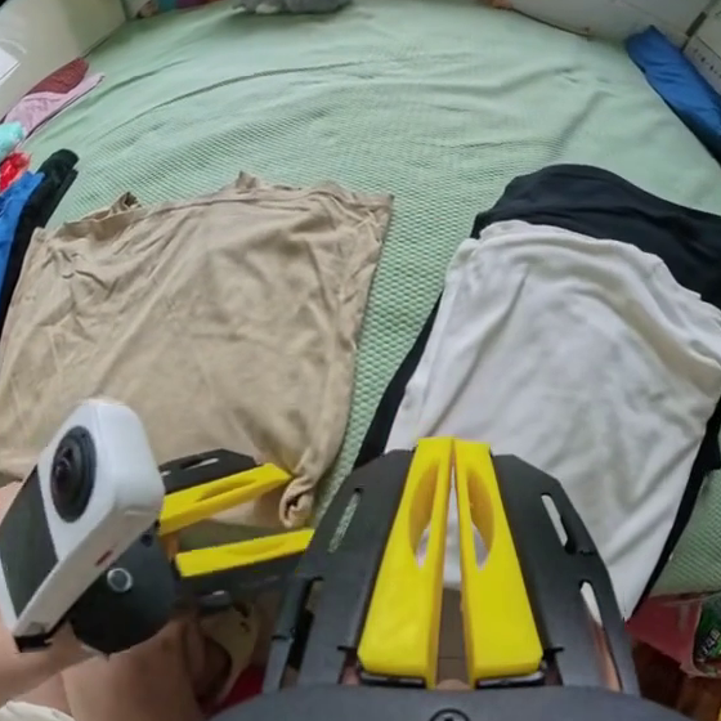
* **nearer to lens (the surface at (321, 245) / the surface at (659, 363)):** the surface at (659, 363)
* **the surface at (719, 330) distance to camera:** 0.202 m
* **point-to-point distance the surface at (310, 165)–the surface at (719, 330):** 0.490 m
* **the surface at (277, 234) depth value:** 0.398 m
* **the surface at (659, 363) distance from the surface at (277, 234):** 0.393 m
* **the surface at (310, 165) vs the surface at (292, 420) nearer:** the surface at (292, 420)
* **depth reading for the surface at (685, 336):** 0.207 m
